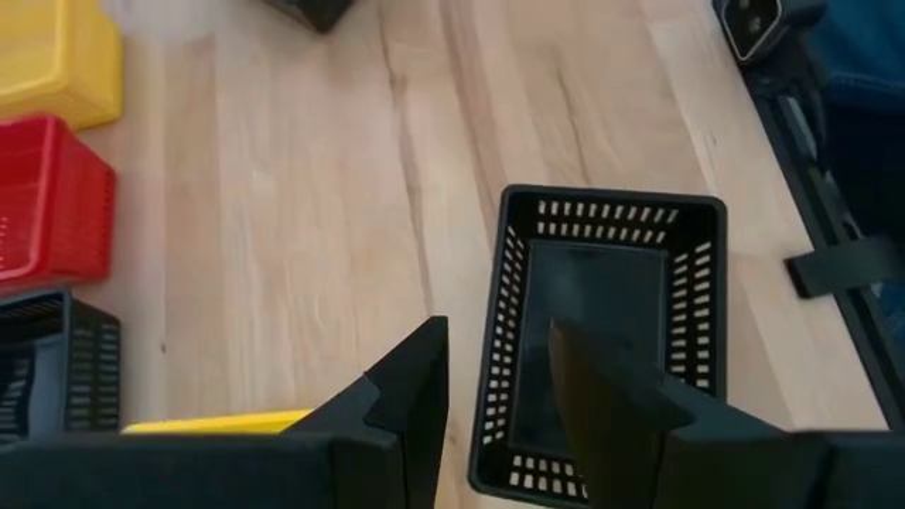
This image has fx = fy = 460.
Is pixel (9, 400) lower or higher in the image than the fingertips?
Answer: lower
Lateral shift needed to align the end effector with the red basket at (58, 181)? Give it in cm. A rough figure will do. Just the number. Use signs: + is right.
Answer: -27
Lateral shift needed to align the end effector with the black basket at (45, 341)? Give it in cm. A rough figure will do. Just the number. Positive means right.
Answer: -30
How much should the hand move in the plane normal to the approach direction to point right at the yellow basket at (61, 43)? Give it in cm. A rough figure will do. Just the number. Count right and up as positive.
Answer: -28, 9
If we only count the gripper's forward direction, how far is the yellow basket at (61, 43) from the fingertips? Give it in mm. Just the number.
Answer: 245
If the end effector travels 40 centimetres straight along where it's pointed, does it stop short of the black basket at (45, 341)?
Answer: nope
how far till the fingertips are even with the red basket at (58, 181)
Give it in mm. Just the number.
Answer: 195
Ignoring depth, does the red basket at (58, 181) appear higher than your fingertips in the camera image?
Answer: yep
